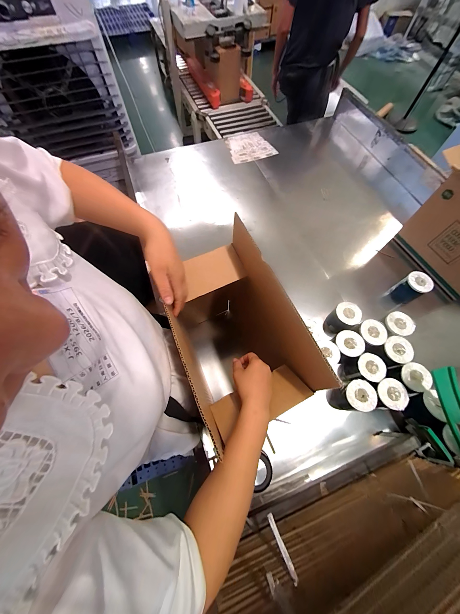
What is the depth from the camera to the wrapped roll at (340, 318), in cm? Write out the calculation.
Edge pixels: (323, 326), (361, 312)
True size across the view ≈ 16.3 cm
Apparent size = sqrt((361 - 323)^2 + (326 - 312)^2) = 40 px
Focal length ≈ 220 px
Distance = focal length * true size / apparent size = 220 * 16.3 / 40 = 89.7 cm
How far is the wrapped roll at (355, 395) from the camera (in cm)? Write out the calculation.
Edge pixels: (326, 394), (378, 400)
True size across the view ≈ 17.9 cm
Apparent size = sqrt((378 - 326)^2 + (400 - 394)^2) = 52 px
Distance = focal length * true size / apparent size = 220 * 17.9 / 52 = 75.7 cm
